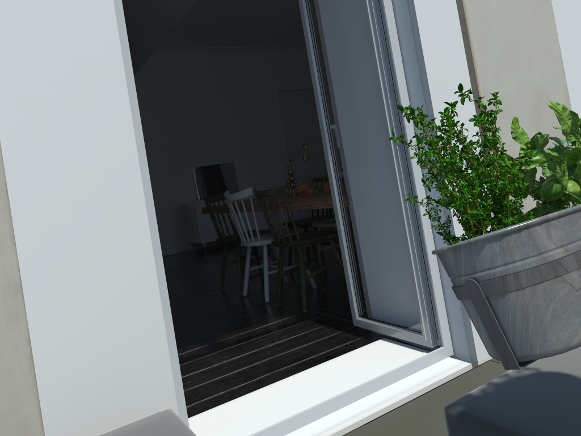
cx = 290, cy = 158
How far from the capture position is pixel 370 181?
1586 cm

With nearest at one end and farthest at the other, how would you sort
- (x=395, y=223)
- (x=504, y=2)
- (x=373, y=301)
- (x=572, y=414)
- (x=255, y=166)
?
(x=572, y=414) → (x=504, y=2) → (x=255, y=166) → (x=373, y=301) → (x=395, y=223)

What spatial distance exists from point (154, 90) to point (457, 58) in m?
6.14

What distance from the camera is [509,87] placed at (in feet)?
7.12

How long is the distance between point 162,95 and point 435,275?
627cm

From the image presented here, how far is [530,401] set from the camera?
0.97 meters

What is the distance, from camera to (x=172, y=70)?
25.5 feet

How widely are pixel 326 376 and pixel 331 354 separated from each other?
29cm

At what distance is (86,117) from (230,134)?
22.3 ft

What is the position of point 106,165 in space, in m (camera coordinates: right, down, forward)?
(-0.51, 0.02, 1.38)

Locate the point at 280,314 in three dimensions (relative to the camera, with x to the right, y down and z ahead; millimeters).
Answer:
(-65, 1014, 3253)

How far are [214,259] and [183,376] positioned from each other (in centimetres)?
382

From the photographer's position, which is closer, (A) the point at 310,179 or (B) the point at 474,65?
(B) the point at 474,65

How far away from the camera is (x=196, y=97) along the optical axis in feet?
26.0

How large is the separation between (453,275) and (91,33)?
1185mm

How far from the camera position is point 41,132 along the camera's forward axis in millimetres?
1310

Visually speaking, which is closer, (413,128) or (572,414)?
(572,414)

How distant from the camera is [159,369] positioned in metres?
1.39

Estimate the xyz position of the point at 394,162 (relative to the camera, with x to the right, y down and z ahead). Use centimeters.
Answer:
(46, 2, 219)

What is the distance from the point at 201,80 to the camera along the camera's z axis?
26.2 ft

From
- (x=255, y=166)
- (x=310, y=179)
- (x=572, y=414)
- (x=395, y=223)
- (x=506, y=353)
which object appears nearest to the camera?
(x=506, y=353)

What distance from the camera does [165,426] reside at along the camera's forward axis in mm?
1118

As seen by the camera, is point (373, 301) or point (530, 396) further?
point (373, 301)
